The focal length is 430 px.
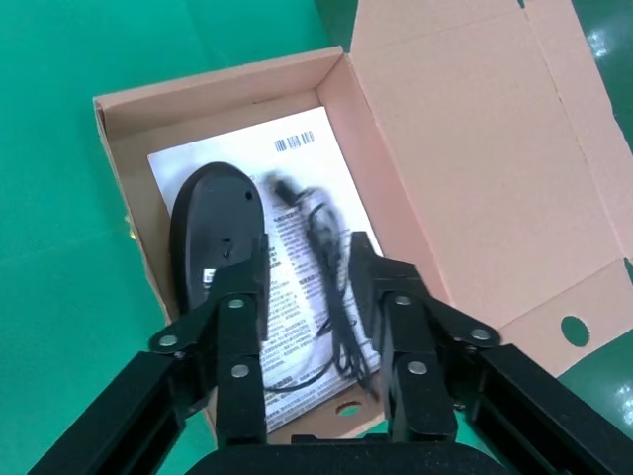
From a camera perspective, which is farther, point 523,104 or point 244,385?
point 523,104

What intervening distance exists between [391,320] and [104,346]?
0.23 m

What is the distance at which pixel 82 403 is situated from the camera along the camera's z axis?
252 millimetres

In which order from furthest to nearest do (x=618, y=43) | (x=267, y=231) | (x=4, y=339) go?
(x=618, y=43) > (x=267, y=231) > (x=4, y=339)

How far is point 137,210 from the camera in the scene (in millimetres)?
288

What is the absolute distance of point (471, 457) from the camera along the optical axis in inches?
2.47

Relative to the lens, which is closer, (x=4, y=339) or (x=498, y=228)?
(x=4, y=339)

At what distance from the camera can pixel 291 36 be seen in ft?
1.22

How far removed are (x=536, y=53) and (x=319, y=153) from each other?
0.689 ft

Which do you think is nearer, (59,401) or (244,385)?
(244,385)

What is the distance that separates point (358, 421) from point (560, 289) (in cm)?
18.9

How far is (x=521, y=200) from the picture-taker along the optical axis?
350 millimetres

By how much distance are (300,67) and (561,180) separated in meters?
0.23

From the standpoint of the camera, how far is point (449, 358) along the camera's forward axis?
0.328 feet

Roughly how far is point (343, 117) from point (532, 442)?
302 millimetres

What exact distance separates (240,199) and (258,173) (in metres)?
0.05

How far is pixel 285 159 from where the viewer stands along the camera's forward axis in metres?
0.34

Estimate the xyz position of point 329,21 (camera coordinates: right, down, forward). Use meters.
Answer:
(0.011, -0.195, 0.392)

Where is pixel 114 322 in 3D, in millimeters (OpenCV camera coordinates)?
(-131, 55, 268)

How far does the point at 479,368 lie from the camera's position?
0.09 m

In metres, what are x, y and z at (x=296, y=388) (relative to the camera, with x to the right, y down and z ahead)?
(-0.015, 0.109, 0.309)

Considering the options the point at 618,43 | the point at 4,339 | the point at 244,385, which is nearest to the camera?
the point at 244,385

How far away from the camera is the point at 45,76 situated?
27.9 cm
